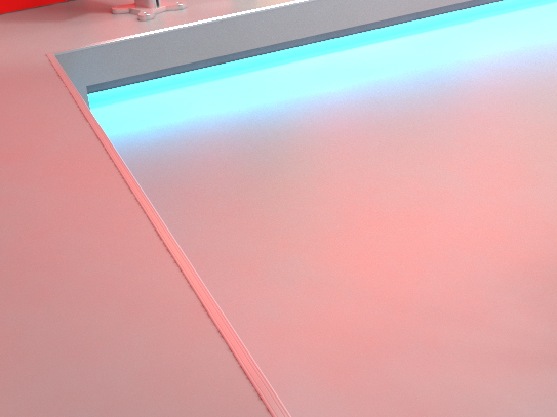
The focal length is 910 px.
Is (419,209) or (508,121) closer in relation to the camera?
(419,209)

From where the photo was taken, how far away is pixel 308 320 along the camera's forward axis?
6.95ft

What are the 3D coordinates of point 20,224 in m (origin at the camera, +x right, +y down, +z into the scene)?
(-0.61, 0.04, 2.12)

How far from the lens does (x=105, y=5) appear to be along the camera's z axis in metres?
3.91

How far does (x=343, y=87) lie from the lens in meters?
3.43

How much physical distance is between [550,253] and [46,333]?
125cm

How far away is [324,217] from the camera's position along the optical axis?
8.35ft

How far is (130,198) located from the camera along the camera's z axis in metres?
2.19

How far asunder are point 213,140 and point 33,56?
807 mm

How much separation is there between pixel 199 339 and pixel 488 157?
1426 millimetres

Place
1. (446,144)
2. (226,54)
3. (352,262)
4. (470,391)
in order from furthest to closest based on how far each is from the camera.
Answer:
(226,54) > (446,144) > (352,262) > (470,391)

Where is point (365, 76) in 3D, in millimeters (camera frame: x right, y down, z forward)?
(335, -511, 3515)

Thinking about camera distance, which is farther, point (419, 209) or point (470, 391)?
point (419, 209)

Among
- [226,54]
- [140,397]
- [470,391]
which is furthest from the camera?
[226,54]

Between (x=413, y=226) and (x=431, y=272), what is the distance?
228mm

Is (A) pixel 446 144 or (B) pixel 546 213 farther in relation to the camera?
(A) pixel 446 144

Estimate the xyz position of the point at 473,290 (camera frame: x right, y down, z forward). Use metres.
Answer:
(0.45, 0.19, 2.17)

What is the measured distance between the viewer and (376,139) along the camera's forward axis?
117 inches

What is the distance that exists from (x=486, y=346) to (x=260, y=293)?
55 cm

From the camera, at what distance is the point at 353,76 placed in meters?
3.53

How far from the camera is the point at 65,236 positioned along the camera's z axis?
2051mm

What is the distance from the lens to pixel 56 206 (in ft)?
7.19

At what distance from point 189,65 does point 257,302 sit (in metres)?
1.80
